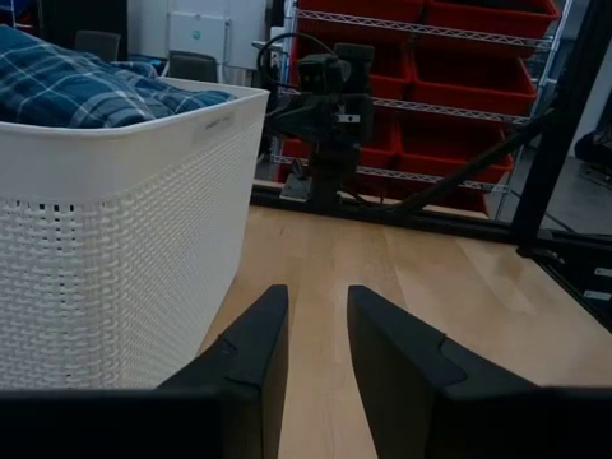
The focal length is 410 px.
the spot at pixel x=87, y=172 compared to the spot at pixel x=448, y=156, nearer:
the spot at pixel x=87, y=172
the spot at pixel x=242, y=47 to the spot at pixel x=542, y=144 dist:
3976 mm
dist the spot at pixel x=545, y=68 to the spot at pixel x=87, y=172:
2504 mm
farther object (the spot at pixel x=519, y=222 | the spot at pixel x=545, y=68):
the spot at pixel x=545, y=68
3D distance between the spot at pixel x=448, y=156 and the spot at pixel x=508, y=241:
1475 mm
